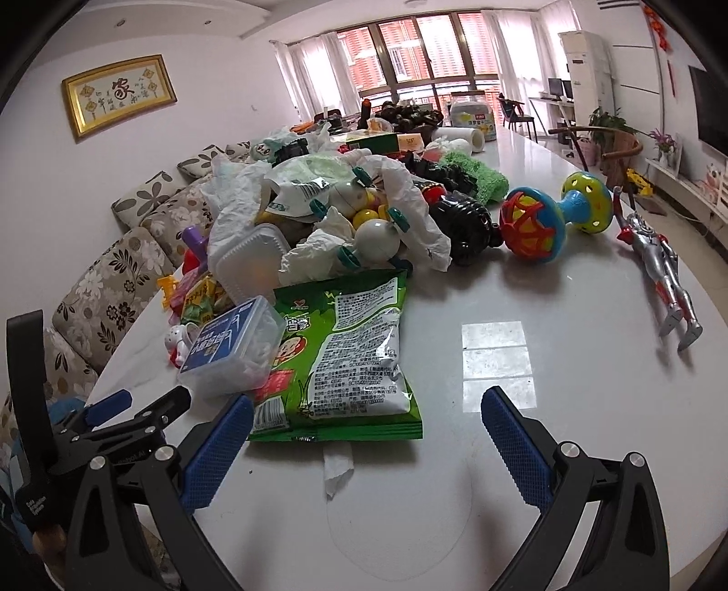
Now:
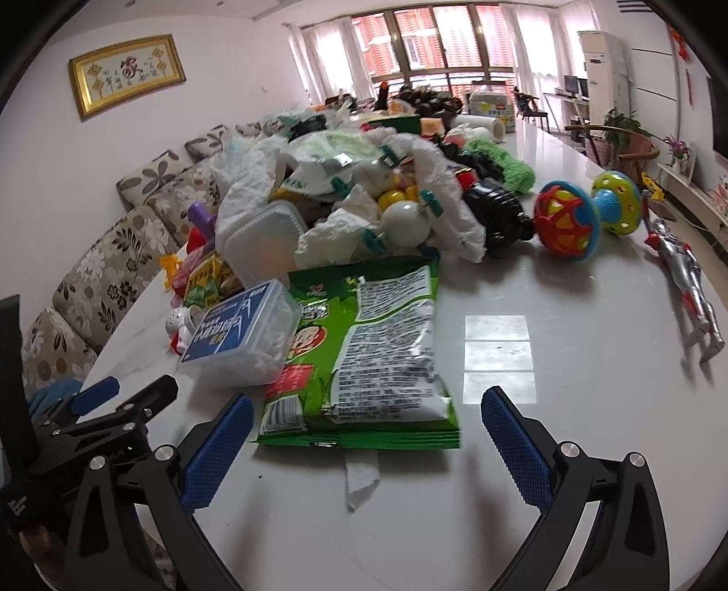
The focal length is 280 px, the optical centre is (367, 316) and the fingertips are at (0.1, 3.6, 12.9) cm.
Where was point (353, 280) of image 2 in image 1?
[331, 294]
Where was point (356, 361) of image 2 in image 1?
[329, 364]
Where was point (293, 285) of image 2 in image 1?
[279, 300]
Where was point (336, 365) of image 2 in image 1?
[312, 369]
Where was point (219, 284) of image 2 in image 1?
[213, 303]
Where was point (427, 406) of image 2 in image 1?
[390, 401]
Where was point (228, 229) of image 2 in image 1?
[219, 251]
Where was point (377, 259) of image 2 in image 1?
[353, 274]
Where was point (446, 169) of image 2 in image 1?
[413, 186]
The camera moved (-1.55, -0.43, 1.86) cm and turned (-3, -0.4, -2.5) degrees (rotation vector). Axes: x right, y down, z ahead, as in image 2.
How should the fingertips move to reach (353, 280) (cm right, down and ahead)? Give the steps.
Same point in image 1: (331, 294)
Lens distortion: small
Without the rotation = (331, 294) rotated by (3, 0.4, 2.5) degrees = (334, 278)
Parallax in x = 334 − 353 = -19 px
Pixels from centre = 334 − 367 = -33 px
Depth = (focal length × move right − pixels from centre × move ahead) / parallax = (280 × (-1.55) − (-33) × 1.86) / (-19) = (-434 − (-61.38)) / (-19) = -372.62 / (-19) = 19.6 cm
Right of the camera = (x − centre x) × depth / focal length = (353 − 367) × 19.6 / 280 = -1.0 cm
Down from the camera = (y − centre y) × depth / focal length = (280 − 316) × 19.6 / 280 = -2.5 cm
From the fingertips = (right, down, depth) − fingertips = (-1.0, -2.5, 19.6) − (0.1, 3.6, 12.9) = (-1.1, -6.1, 6.7) cm
Between the fingers? no
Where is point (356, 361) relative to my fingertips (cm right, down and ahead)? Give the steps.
Same point in image 1: (329, 364)
Lens distortion: small
Without the rotation = (329, 364) rotated by (3, 0.4, 2.5) degrees = (330, 347)
Parallax in x = 330 − 356 = -26 px
Pixels from centre = 330 − 367 = -37 px
Depth = (focal length × move right − pixels from centre × move ahead) / parallax = (280 × (-1.55) − (-37) × 1.86) / (-26) = (-434 − (-68.82)) / (-26) = -365.18 / (-26) = 14.0 cm
Right of the camera = (x − centre x) × depth / focal length = (356 − 367) × 14.0 / 280 = -0.6 cm
Down from the camera = (y − centre y) × depth / focal length = (361 − 316) × 14.0 / 280 = 2.2 cm
From the fingertips = (right, down, depth) − fingertips = (-0.6, 2.2, 14.0) − (0.1, 3.6, 12.9) = (-0.7, -1.4, 1.1) cm
Between the fingers? maybe
